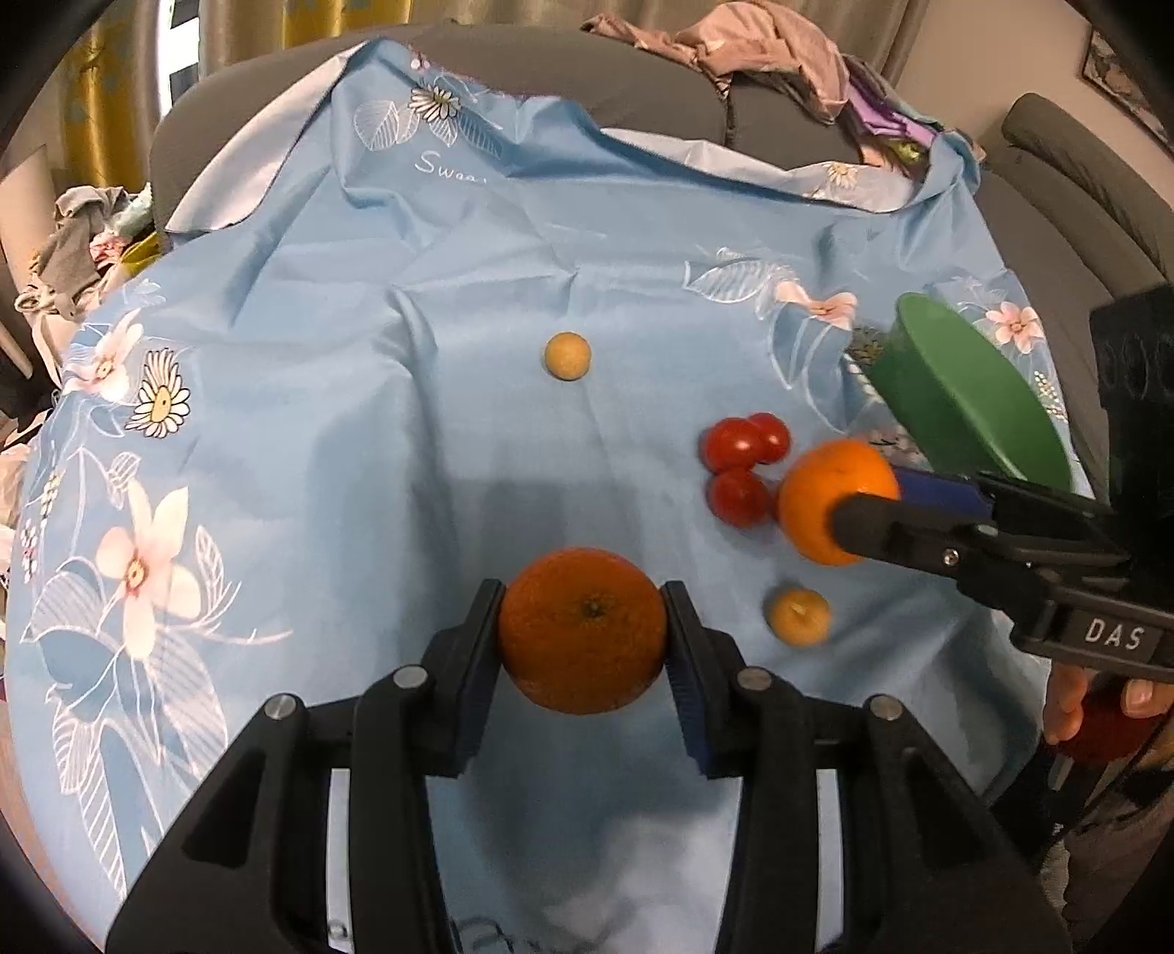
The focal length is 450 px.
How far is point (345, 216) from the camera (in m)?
0.311
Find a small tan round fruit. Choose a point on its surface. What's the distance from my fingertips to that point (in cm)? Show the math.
Where the fingertips would meet: at (588, 597), depth ~ 13.1 cm
Small tan round fruit: at (569, 352), depth ~ 23.6 cm
Ahead = object depth - fingertip depth = 23.6 - 13.1 = 10.5 cm
Right of the fingertips ~ -1.0 cm
Down from the fingertips ~ -10.3 cm
Straight-line distance = sqrt(ahead**2 + right**2 + down**2) = sqrt(10.5**2 + (-1.0)**2 + (-10.3)**2) = 14.7 cm
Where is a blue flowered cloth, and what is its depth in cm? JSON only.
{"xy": [312, 428], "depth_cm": 18.7}
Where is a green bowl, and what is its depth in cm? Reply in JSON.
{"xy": [960, 398], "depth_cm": 18.8}
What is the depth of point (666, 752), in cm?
14.4
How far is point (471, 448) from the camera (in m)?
0.211
